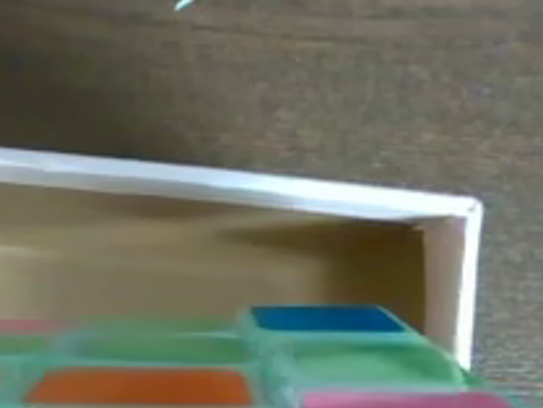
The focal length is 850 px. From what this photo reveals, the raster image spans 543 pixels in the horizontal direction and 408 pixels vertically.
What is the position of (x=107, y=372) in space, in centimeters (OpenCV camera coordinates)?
(-1.4, 1.5, 7.1)

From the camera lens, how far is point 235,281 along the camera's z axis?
0.688ft

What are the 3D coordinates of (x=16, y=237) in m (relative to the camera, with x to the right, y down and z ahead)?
(-0.060, 0.008, 0.191)

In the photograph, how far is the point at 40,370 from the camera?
0.071 metres

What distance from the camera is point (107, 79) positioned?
214mm

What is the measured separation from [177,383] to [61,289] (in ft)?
0.462

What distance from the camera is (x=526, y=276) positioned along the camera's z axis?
0.741ft

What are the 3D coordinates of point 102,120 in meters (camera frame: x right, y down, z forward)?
(-0.043, -0.021, 0.212)

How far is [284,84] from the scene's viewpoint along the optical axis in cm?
22.2

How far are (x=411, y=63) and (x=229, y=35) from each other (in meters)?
0.047

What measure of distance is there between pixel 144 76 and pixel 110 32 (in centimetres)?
1.4

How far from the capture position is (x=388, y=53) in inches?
8.99

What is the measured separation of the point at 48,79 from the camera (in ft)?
0.691

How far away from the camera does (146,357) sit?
8.0 cm

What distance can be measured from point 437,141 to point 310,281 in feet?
0.161

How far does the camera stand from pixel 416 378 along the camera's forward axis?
8.1 centimetres

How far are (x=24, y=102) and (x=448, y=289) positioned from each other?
0.427ft

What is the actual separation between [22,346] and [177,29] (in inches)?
5.87
